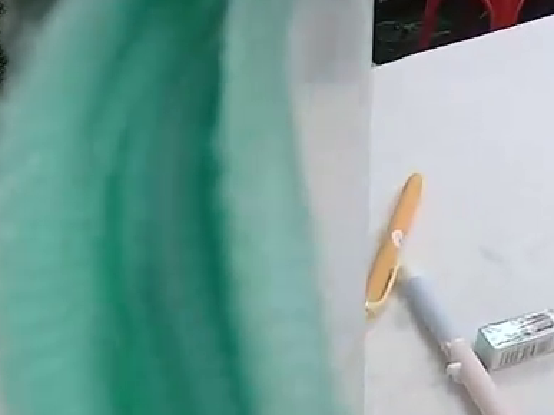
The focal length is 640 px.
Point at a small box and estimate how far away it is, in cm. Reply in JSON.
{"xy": [510, 342], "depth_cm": 30.6}
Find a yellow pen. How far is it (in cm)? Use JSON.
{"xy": [382, 275], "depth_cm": 35.1}
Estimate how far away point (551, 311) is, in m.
0.319
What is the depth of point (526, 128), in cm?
47.5
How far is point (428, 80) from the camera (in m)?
0.535
